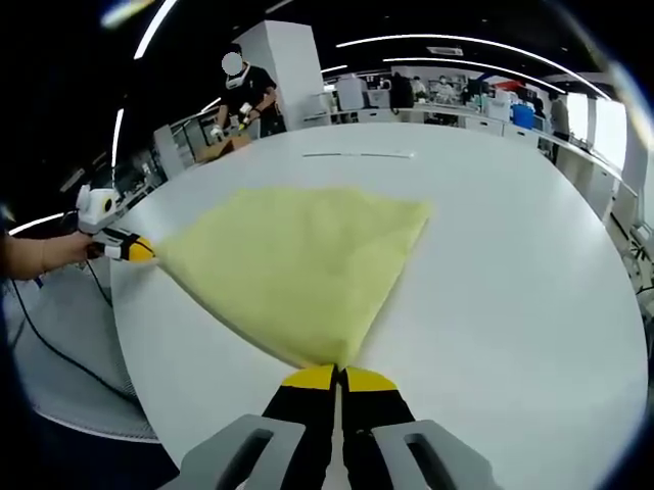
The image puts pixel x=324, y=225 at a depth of 22.0 centimetres.
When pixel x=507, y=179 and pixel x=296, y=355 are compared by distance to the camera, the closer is pixel x=296, y=355.
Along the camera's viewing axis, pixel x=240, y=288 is 17.6 centimetres out.
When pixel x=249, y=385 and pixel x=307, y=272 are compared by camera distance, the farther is pixel x=307, y=272.
